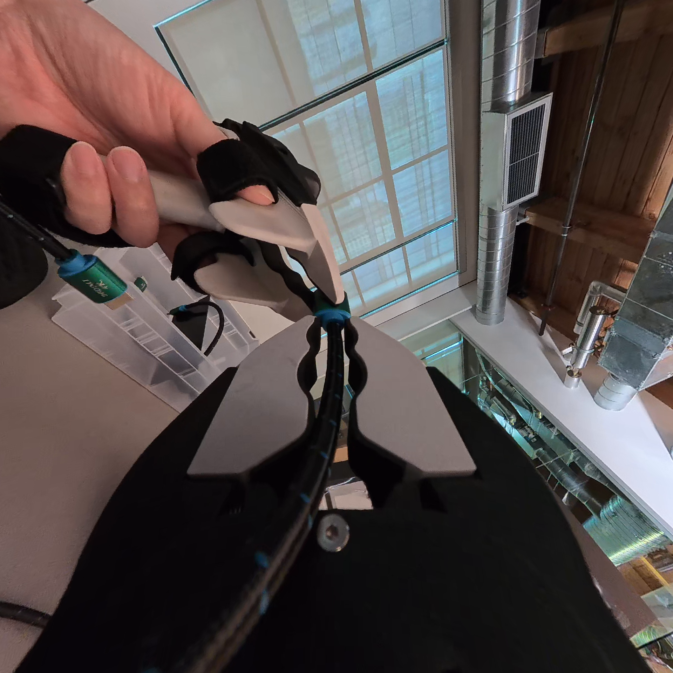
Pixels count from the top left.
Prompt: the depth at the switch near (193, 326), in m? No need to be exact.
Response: About 0.47 m from the camera.

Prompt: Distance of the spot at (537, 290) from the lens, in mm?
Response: About 3473 mm.

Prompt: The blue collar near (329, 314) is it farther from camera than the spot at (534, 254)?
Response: No.

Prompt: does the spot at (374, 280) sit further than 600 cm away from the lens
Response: No.

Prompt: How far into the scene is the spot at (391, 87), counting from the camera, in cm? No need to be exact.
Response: 240 cm or so.

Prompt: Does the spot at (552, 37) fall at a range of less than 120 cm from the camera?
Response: No.

